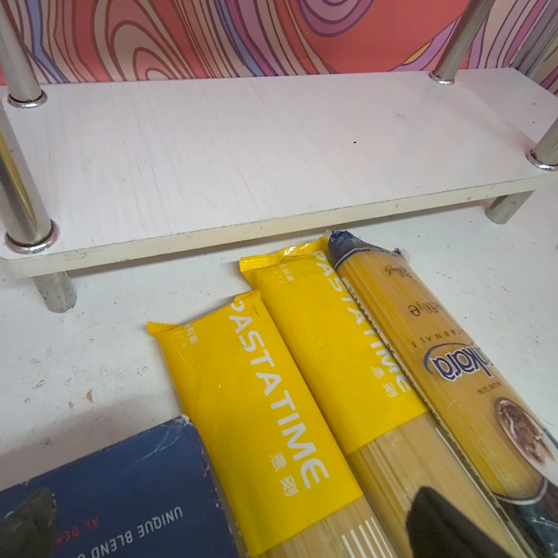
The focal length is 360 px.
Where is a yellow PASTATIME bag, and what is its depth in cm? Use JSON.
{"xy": [387, 432], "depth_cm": 22.1}
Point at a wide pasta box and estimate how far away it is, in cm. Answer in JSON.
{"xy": [144, 544], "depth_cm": 13.8}
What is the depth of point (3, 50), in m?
0.273
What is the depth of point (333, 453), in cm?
21.4
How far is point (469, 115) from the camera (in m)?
0.385
